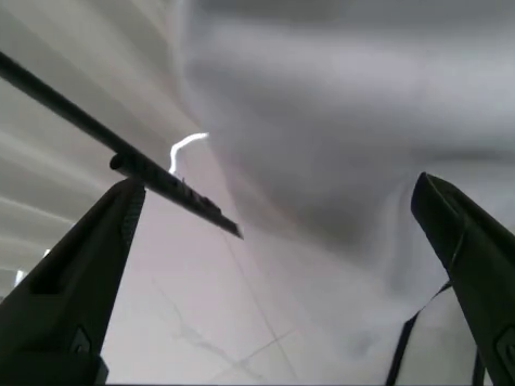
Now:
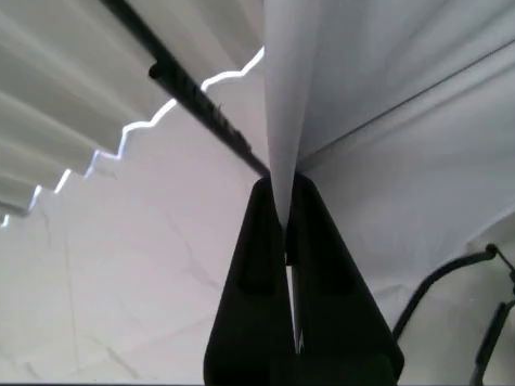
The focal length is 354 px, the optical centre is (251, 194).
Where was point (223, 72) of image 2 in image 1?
[190, 134]
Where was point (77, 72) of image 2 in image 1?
[49, 156]
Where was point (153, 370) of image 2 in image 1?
out of view
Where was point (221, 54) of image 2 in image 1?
[185, 120]
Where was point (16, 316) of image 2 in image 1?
out of view
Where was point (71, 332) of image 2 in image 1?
out of view
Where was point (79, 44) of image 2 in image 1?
[48, 132]
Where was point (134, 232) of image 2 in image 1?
[123, 304]
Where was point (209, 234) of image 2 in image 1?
[198, 295]
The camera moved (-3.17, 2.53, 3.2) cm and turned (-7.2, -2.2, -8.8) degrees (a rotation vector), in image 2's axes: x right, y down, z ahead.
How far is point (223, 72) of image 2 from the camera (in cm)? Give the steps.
Same point in image 1: (190, 134)
Lens distortion: small
Corrected for the turn = (190, 134) rotated by (7.2, 2.2, 8.8) degrees = (216, 80)
Disparity in y = 80 - 72 = 8 px, too small to triangulate
Estimated depth ~ 136.5 cm
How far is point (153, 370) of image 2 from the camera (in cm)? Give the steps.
Same point in image 1: out of view, so can't triangulate
Estimated depth ~ 112.8 cm
